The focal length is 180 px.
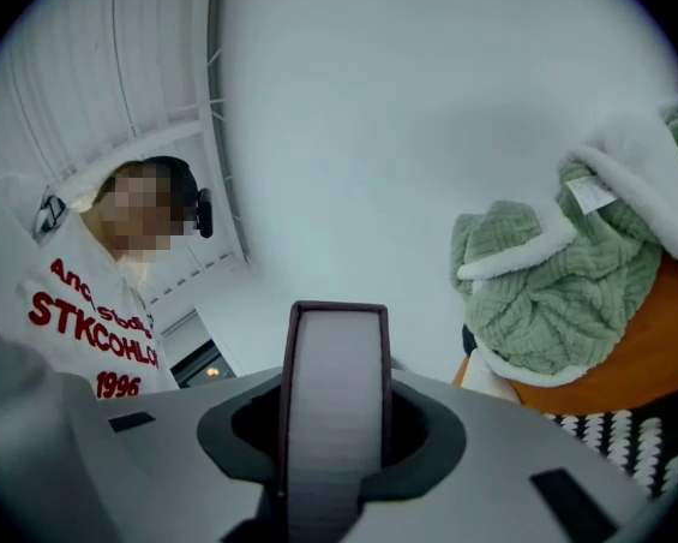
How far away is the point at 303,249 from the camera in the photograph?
1.274 meters

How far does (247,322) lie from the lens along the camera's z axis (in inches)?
87.14

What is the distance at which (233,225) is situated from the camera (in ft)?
6.579

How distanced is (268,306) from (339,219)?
6.462ft

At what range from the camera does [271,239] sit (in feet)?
5.326

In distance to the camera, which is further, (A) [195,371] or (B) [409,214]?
(A) [195,371]

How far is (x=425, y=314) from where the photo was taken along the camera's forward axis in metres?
0.758

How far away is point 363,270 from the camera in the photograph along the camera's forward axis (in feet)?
3.024

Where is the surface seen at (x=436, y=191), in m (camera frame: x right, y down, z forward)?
(0.287, -0.237, 0.479)

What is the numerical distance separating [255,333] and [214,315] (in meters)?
0.658

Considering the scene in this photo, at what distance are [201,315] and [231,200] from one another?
1612 millimetres

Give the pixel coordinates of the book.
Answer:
(335,423)

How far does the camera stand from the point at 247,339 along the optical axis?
6.901 ft

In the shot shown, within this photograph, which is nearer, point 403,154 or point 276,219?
point 403,154

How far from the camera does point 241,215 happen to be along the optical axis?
194.5 centimetres

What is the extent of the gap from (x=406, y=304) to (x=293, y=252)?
3.170ft

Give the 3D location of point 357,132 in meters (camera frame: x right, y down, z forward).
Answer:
(0.065, -0.481, 0.542)

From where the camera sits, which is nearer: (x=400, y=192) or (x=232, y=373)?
(x=400, y=192)
